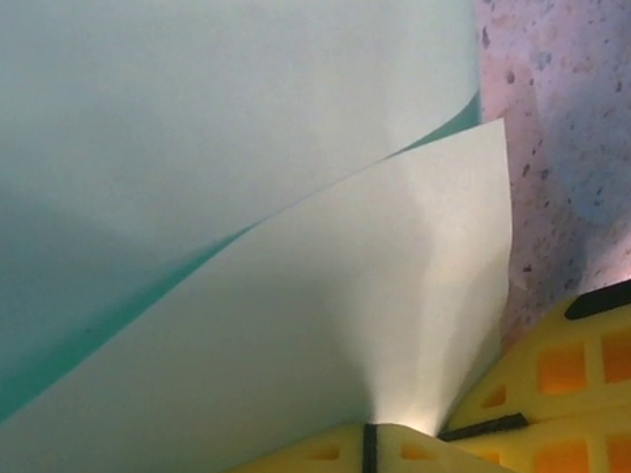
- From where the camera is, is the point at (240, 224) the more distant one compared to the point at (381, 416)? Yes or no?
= No
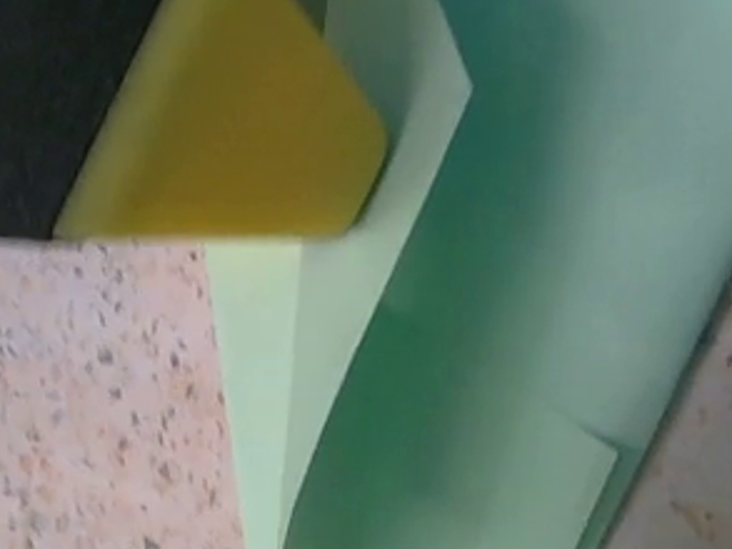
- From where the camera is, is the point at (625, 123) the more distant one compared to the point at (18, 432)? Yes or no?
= No
